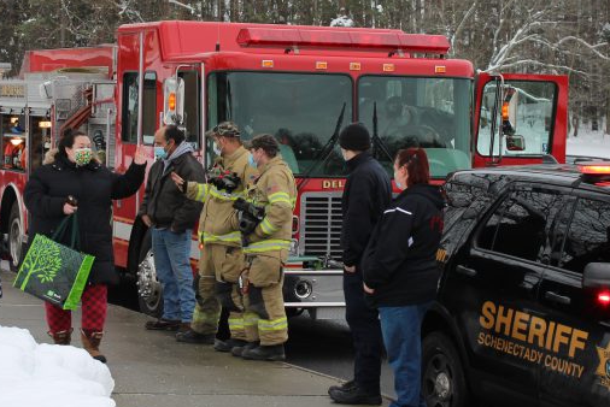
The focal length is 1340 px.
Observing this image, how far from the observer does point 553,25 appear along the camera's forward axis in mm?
53741

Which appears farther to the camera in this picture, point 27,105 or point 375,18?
point 375,18

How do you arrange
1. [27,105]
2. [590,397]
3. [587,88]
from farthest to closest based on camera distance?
[587,88] → [27,105] → [590,397]

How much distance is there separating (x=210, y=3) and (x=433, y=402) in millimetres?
40268

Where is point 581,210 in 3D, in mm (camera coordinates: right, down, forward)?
(1578, 34, 7863)

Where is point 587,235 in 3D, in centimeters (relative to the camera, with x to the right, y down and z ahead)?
(159, 18, 775)

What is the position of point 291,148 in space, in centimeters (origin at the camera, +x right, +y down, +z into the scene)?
(-12, -48, 1186)

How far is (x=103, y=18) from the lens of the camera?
2497 cm

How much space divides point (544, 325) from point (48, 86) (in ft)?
28.9

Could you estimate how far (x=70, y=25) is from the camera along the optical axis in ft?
64.1

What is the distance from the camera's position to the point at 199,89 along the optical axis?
1194cm

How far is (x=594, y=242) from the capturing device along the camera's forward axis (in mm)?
7667

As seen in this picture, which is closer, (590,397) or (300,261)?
(590,397)

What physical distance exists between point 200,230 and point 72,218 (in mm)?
1800

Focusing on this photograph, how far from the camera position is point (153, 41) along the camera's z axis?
13.1 m

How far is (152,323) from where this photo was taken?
1225 centimetres

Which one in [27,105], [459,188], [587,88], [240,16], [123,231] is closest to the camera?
[459,188]

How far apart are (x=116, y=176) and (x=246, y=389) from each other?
1.90 meters

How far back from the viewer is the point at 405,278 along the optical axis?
8.18 meters

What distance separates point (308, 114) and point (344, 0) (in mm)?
40701

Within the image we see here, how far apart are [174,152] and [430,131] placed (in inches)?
97.8

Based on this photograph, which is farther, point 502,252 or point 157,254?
point 157,254

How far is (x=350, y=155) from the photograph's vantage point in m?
9.01
